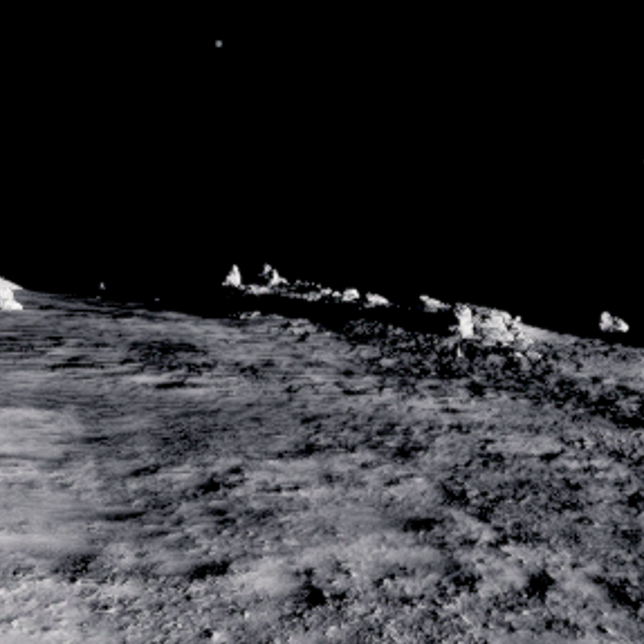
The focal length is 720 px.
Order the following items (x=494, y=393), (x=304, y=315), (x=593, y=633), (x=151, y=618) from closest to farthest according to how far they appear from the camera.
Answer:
(x=151, y=618), (x=593, y=633), (x=494, y=393), (x=304, y=315)

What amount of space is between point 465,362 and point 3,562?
109ft

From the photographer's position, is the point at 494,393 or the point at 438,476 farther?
the point at 494,393

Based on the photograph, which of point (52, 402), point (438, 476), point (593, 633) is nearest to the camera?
point (593, 633)

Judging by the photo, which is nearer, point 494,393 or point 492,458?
point 492,458

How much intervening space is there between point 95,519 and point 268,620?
3019mm

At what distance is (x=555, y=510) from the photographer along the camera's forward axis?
1181 cm

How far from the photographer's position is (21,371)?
57.9ft

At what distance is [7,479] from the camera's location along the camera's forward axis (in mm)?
8870

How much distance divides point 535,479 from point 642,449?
654 centimetres

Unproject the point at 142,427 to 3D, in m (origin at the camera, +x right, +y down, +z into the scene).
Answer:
(-3.33, 2.04, 13.49)

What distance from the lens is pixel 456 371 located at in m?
33.6

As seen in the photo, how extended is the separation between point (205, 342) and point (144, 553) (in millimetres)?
24438

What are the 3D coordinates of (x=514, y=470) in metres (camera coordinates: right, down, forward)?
(4.00, 3.08, 14.32)

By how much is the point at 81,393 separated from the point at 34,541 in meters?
9.93

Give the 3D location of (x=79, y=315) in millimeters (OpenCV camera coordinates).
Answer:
(-11659, -12, 36259)

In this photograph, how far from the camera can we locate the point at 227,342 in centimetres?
3269

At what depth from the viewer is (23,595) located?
17.3 feet

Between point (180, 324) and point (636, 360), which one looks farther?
point (636, 360)

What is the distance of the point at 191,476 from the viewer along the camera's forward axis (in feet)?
34.7

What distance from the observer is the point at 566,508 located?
1205 cm

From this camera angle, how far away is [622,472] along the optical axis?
15.5 m

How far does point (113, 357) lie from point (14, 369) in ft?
14.8
